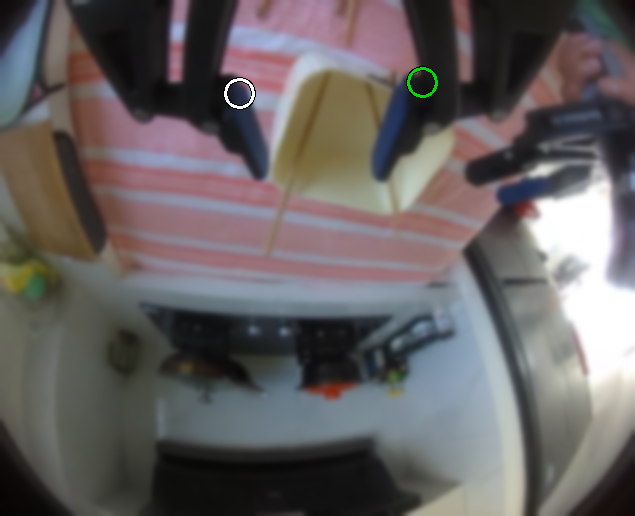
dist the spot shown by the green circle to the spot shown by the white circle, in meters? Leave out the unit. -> 0.060
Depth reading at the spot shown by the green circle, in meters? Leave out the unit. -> 0.058
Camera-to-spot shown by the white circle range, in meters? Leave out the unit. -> 0.070
